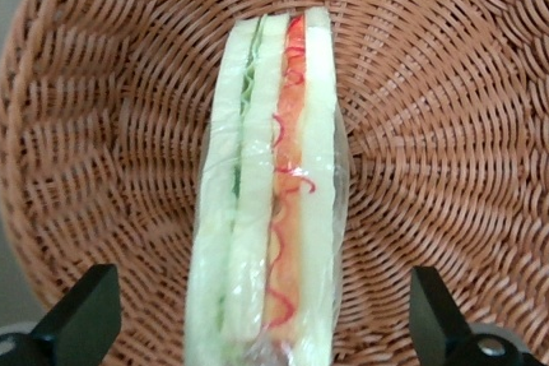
1. Does the part of the basket located at <493, 58> fall inside the right half of the frame?
Yes
2. To reach the basket located at <493, 58> from the image centre, should the gripper move away from or towards the image's left edge?
Away from
